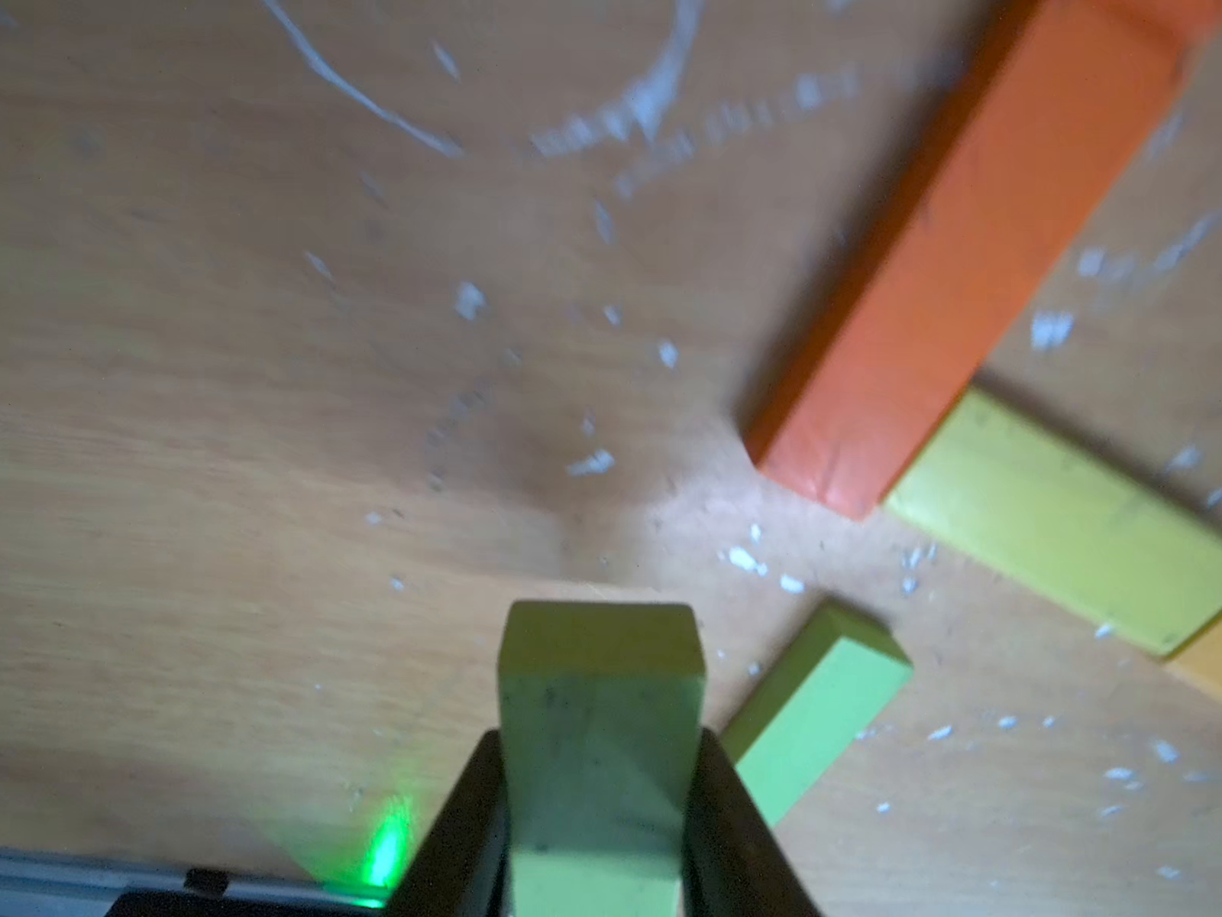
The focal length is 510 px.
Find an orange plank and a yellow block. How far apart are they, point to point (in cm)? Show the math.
Orange plank: at (1068, 90), depth ≈ 8.5 cm
Yellow block: at (1011, 494), depth ≈ 11.5 cm
Gap across the image ≈ 6.6 cm
Depth gap = 11.5 − 8.5 = 3.0 cm
Total distance = √(gap across the image² + depth gap²) = √(6.6² + 3.0²) = 7.2 cm
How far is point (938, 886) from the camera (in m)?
0.198
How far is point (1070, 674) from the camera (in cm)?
15.1
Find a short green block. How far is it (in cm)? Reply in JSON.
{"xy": [843, 670], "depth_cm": 13.9}
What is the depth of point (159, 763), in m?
0.182
